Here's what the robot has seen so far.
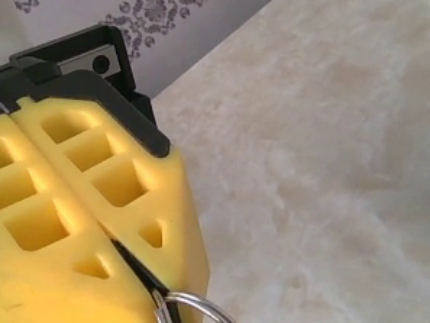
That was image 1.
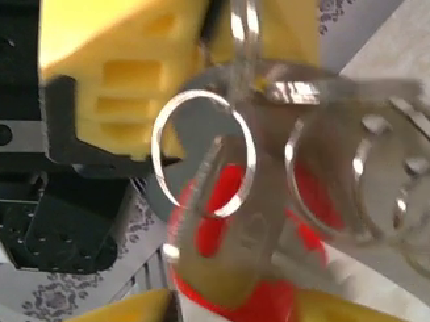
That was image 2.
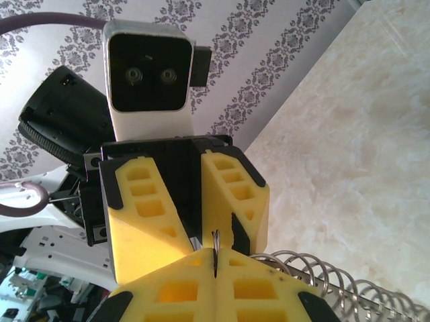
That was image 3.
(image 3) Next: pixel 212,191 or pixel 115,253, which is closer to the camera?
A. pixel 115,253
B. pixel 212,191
A
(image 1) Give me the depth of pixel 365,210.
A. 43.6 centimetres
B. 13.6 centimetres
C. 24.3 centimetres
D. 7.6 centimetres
A
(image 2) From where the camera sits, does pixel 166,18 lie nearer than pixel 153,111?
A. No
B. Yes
B
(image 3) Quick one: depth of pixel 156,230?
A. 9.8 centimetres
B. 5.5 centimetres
A
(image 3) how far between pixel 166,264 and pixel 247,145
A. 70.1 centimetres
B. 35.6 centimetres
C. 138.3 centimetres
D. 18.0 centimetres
A
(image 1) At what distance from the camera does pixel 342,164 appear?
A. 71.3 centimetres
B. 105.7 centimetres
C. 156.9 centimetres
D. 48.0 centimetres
D
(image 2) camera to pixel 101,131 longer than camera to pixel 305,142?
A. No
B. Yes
B
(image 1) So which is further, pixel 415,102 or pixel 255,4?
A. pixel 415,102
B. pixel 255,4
B
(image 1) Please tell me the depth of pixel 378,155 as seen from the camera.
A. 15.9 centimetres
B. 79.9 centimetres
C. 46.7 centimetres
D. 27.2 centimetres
C
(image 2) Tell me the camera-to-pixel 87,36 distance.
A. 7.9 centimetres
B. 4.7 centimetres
A
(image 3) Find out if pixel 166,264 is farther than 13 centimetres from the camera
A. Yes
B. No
B
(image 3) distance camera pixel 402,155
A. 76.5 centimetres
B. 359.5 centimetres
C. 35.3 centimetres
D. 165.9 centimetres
C
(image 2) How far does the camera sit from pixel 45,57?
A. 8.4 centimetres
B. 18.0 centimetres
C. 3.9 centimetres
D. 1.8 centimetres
A
